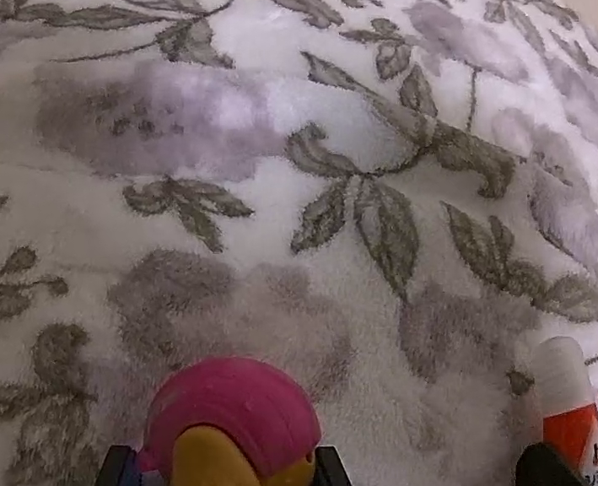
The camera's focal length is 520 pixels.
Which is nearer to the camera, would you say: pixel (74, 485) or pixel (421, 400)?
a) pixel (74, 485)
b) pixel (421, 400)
a
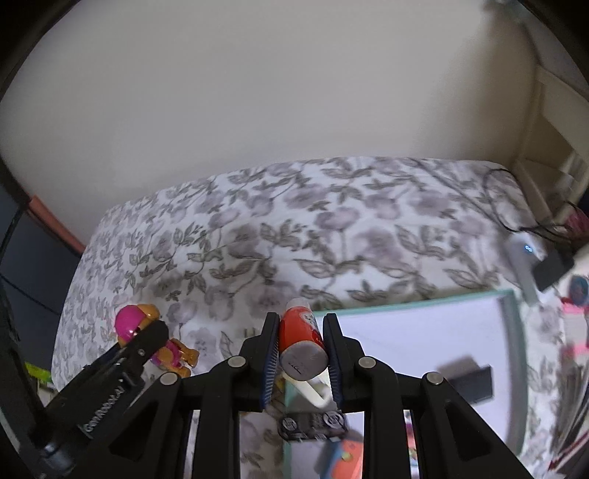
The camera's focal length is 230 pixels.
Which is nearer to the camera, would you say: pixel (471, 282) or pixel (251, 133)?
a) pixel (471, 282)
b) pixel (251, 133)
a
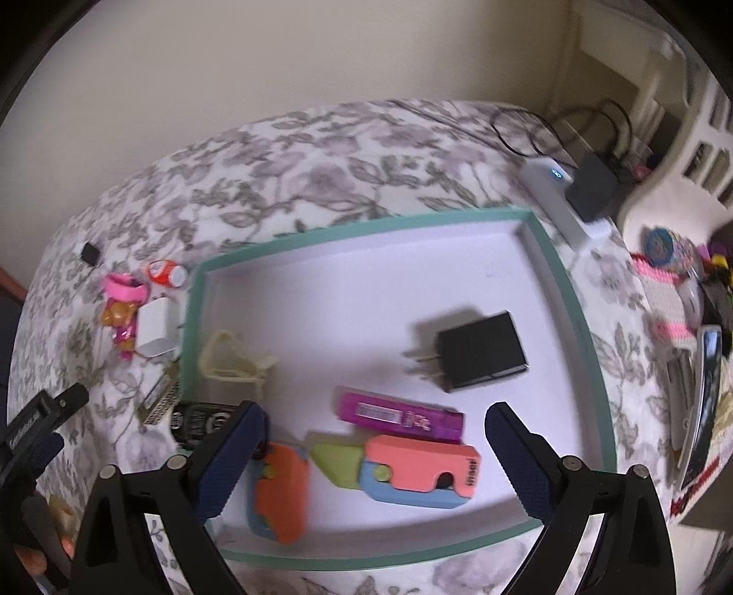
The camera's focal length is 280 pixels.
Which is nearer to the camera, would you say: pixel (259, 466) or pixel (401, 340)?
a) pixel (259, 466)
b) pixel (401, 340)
a
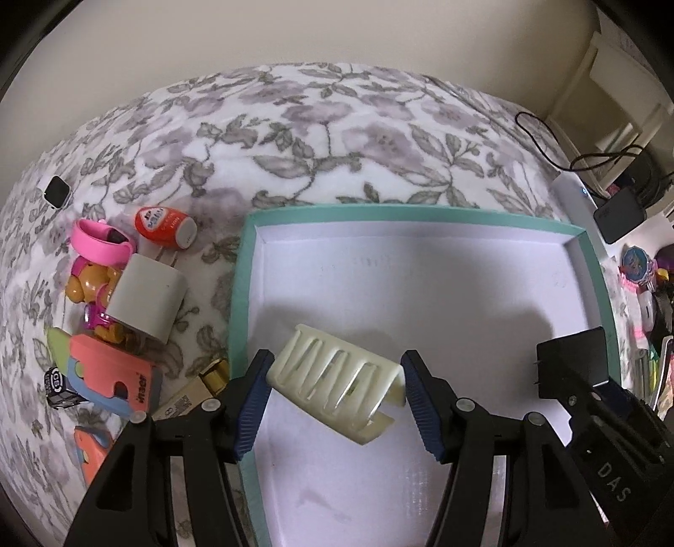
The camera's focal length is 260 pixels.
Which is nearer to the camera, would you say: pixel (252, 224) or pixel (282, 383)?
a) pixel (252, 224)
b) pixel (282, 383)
b
